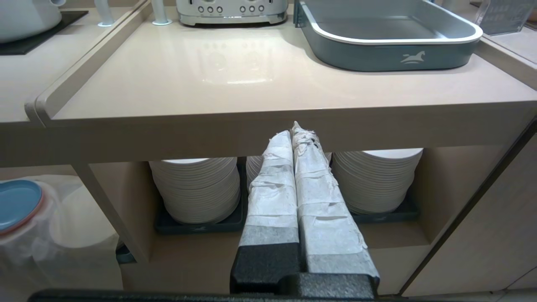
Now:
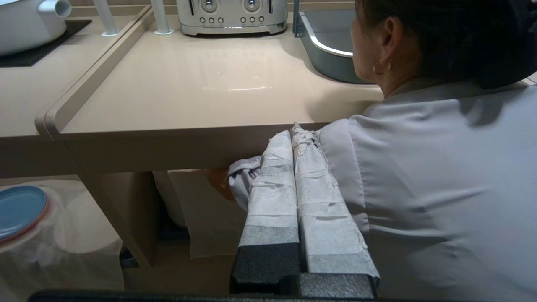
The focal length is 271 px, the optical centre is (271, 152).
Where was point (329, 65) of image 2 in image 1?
[332, 53]
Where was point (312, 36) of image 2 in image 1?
[313, 23]
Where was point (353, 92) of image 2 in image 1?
[357, 80]
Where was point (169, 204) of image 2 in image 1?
[166, 198]
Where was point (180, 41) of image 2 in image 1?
[178, 32]
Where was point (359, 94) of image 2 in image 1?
[364, 83]
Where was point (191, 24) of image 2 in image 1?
[189, 13]
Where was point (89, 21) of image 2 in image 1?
[86, 12]
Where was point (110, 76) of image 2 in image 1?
[105, 65]
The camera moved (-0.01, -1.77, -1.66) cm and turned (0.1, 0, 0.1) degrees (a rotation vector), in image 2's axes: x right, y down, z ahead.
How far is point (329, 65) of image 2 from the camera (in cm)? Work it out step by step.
Match in image 1: (332, 53)
Lens distortion: small
With the camera's turn undone = (332, 53) rotated by (-0.1, 0, -0.1) degrees = (332, 53)
Shift in y = 53 - 65 = -12 px
Pixels from centre = 53 - 152 = -99 px
Depth = (focal length * move down - pixels from centre * move ahead) / shift = (271 * (-1.77) - (-99) * (-1.66)) / (-12) = (-479.67 - 164.34) / (-12) = -644.01 / (-12) = 53.7 cm
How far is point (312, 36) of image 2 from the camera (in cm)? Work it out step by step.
Match in image 1: (313, 23)
Lens distortion: small
With the camera's turn undone = (313, 23) rotated by (-0.1, 0, -0.1) degrees = (313, 24)
Shift in y = 24 - 36 = -12 px
Pixels from centre = 24 - 152 = -128 px
Depth = (focal length * move down - pixels from centre * move ahead) / shift = (271 * (-1.77) - (-128) * (-1.66)) / (-12) = (-479.67 - 212.48) / (-12) = -692.15 / (-12) = 57.7 cm
